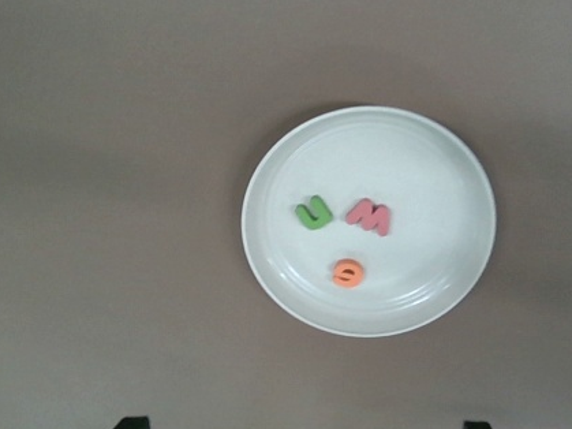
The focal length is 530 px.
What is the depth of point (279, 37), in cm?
37.9
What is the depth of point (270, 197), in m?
0.42
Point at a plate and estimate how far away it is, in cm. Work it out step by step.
Location: (387, 156)
Endpoints: (242, 222), (494, 222)
Size in the image = 494 - 242 = 252 px
Actual size: about 19.7 cm
Depth = focal length * actual size / size in the image = 530 * 19.7 / 252 = 41.4 cm
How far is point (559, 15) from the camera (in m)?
0.37
